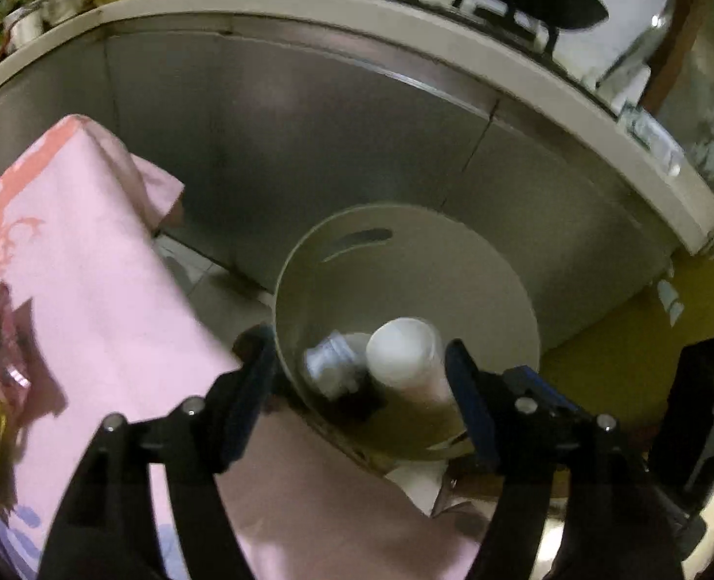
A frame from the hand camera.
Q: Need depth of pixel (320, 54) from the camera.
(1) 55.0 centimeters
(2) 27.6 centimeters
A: (2) 27.6 centimeters
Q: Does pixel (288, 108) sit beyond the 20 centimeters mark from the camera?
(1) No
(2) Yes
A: (2) Yes
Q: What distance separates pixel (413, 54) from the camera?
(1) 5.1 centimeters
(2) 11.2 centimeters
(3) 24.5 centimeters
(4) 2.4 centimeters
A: (3) 24.5 centimeters
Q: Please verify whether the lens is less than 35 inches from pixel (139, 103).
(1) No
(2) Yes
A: (2) Yes
